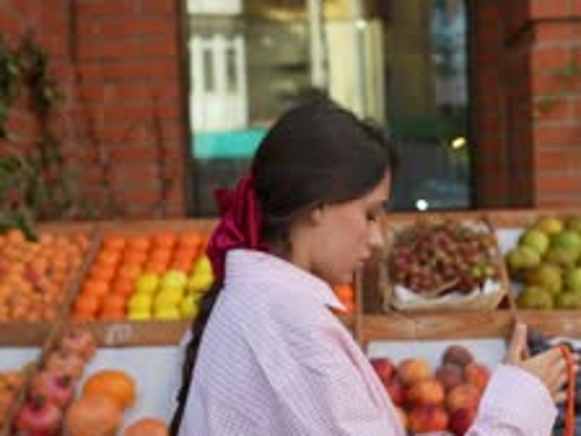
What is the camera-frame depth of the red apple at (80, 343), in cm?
330.3
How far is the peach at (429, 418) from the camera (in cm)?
288.1
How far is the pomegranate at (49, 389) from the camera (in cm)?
303.2
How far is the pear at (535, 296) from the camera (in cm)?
351.0
